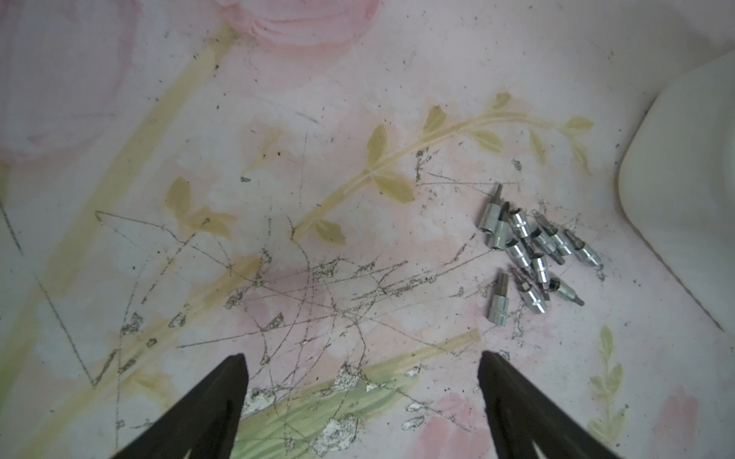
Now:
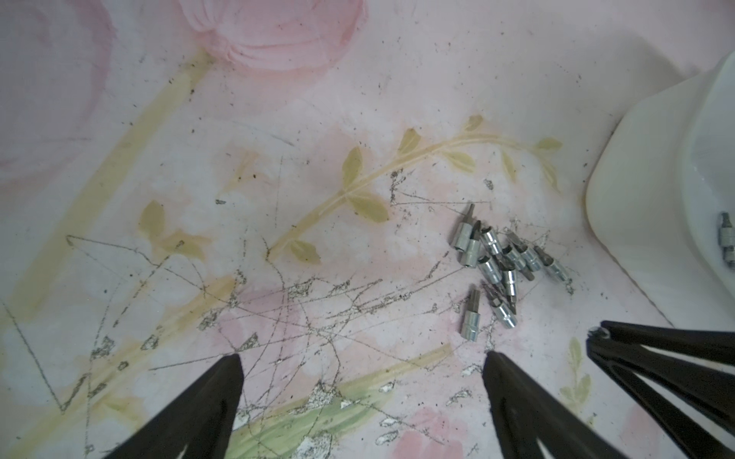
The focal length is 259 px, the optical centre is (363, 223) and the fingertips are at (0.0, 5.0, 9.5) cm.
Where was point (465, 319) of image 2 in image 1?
[493, 303]
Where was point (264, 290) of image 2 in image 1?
[289, 269]
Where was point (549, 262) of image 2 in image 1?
[580, 246]
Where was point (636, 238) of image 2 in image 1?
[675, 220]
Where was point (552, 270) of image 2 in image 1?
[582, 255]
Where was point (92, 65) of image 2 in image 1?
[119, 40]
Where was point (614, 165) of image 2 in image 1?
[651, 143]
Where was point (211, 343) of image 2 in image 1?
[237, 322]
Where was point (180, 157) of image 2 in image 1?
[205, 134]
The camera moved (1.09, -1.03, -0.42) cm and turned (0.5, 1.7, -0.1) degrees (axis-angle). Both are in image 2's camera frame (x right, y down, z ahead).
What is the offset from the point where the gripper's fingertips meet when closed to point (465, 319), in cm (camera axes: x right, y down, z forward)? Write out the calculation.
Same point in image 1: (493, 303)
Lens distortion: small
Without the rotation = (493, 303) rotated by (-0.5, -1.7, 0.1) degrees = (484, 305)
Disparity in x = 484 - 465 = 19 px
Pixels from centre = 484 - 363 = 121 px
Depth = (focal length × move right - pixels from centre × move ahead) / disparity = (259 × 1.09 - 121 × (-0.42)) / 19 = (282.31 - (-50.82)) / 19 = 333.13 / 19 = 17.5 cm
Right of the camera ≈ 6.9 cm
Down from the camera ≈ 6.1 cm
Offset = (right, down, depth) - fingertips = (6.9, 6.1, 17.5) - (0.0, 5.0, 9.5) = (6.9, 1.1, 8.0) cm
Is that point where the fingertips would close? no
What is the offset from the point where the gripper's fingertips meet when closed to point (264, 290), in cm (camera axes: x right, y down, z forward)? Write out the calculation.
Same point in image 1: (289, 269)
Lens distortion: small, but non-square pixels can throw off triangulation
Depth ≈ 15.0 cm
Right of the camera ≈ -5.7 cm
Down from the camera ≈ 3.6 cm
Offset = (right, down, depth) - fingertips = (-5.7, 3.6, 15.0) - (0.0, 5.0, 9.5) = (-5.7, -1.4, 5.5) cm
Is that point where the fingertips would close? no
